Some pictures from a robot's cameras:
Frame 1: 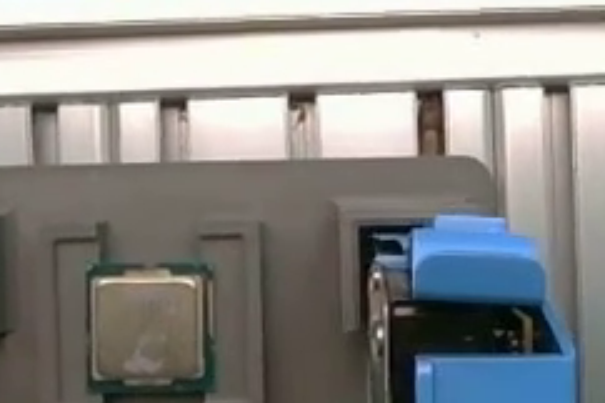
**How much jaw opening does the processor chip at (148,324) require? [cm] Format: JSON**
{"estimate_cm": 3.6}

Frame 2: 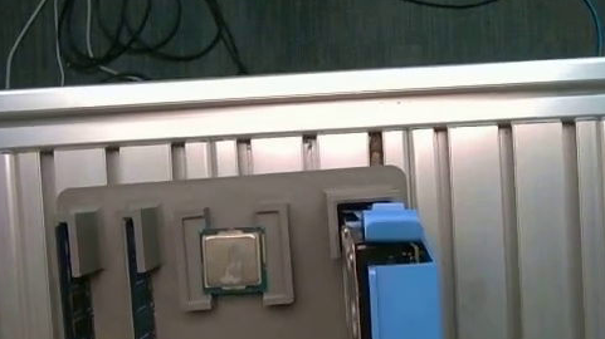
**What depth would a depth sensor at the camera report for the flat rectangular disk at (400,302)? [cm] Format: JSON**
{"estimate_cm": 14.3}

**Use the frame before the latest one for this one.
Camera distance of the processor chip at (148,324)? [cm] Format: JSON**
{"estimate_cm": 28.6}

